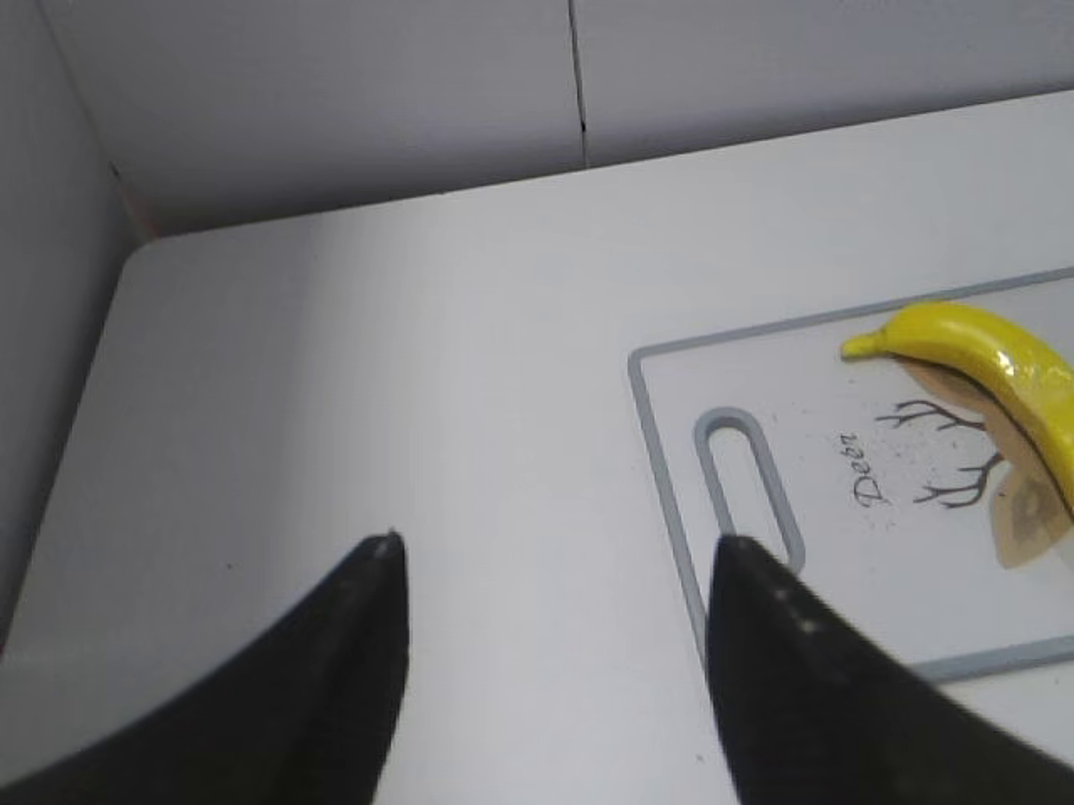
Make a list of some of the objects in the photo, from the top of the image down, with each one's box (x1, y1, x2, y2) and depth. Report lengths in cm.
- white cutting board: [631, 272, 1074, 679]; 44.7 cm
- yellow banana: [841, 302, 1074, 510]; 44.9 cm

